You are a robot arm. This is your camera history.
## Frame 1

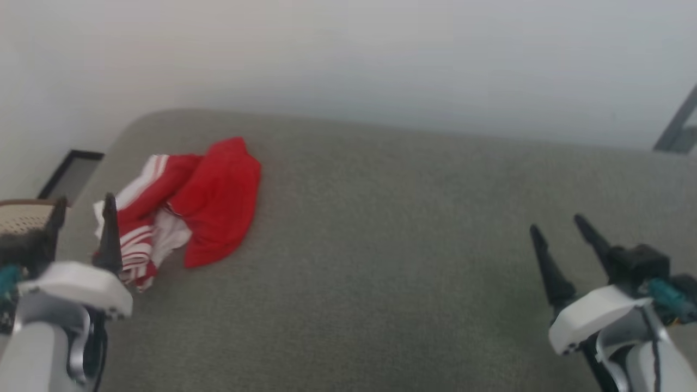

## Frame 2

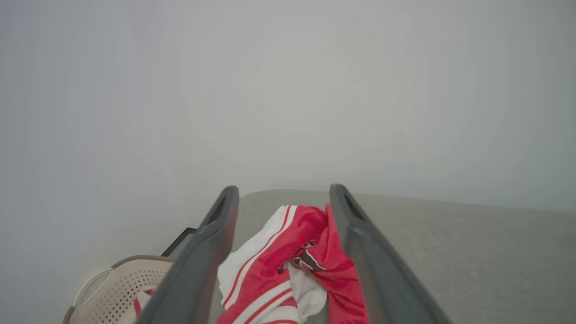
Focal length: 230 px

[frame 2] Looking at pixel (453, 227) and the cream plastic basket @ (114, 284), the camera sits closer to pixel (453, 227).
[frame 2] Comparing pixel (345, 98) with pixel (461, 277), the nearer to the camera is pixel (461, 277).
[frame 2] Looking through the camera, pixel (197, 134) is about 66.9 cm away.
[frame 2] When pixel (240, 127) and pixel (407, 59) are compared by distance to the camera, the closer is pixel (407, 59).
